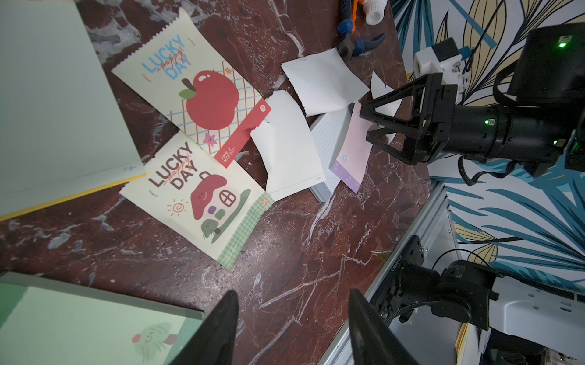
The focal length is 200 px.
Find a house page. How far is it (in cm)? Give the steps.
Location: (202, 196)
Edge pixels: (151, 159), (252, 229)
Size in pixels = √((252 - 151)² + (229 - 159)²) = 123 px
True size ≈ 12.2 cm
Depth = focal length · true size / size in pixels = 200 · 12.2 / 123 = 19.8 cm
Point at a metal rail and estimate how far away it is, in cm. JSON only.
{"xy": [421, 221], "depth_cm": 51.0}
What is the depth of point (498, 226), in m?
0.551
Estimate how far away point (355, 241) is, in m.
0.363
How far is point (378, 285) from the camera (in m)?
0.394
